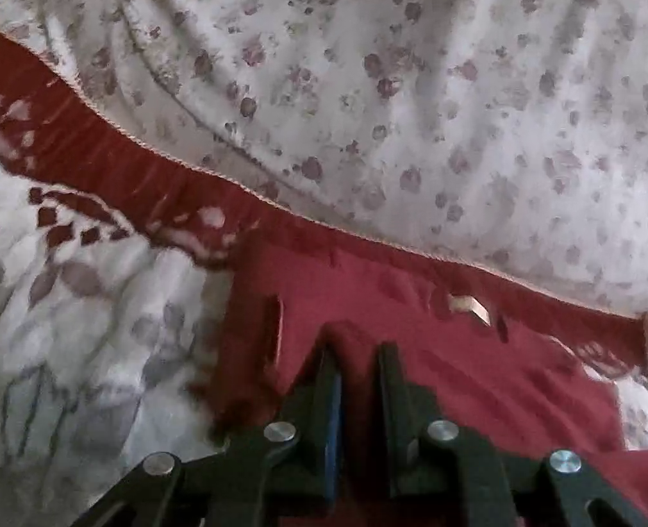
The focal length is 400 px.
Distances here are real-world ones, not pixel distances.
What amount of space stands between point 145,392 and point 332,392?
193mm

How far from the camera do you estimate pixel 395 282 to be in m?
0.37

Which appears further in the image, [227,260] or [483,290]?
[483,290]

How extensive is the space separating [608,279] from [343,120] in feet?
1.49

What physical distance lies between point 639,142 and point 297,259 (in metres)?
0.54

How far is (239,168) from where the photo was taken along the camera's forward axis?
0.42 metres

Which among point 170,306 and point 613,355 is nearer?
point 170,306

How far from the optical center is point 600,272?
478mm

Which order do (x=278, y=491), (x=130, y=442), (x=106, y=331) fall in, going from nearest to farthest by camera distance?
(x=278, y=491) → (x=130, y=442) → (x=106, y=331)

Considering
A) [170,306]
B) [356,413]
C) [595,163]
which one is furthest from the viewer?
[595,163]

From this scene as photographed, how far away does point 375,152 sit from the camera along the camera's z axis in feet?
1.34

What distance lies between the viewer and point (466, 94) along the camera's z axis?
393 millimetres

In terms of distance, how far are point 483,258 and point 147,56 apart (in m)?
0.47

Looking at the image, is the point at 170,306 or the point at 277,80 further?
the point at 277,80

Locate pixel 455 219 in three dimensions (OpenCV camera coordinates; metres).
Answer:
(0.154, -0.051, 0.443)

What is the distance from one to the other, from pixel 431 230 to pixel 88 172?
38.7cm

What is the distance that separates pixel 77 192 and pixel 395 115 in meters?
0.34

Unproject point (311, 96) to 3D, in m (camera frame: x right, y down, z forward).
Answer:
(-0.016, -0.176, 0.391)

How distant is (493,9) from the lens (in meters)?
0.35

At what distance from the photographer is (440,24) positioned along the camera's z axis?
0.36 meters

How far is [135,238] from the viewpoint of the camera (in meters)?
0.33

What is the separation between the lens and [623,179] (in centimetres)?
45.5

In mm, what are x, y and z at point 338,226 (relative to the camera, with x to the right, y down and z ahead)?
(17, -42, 451)
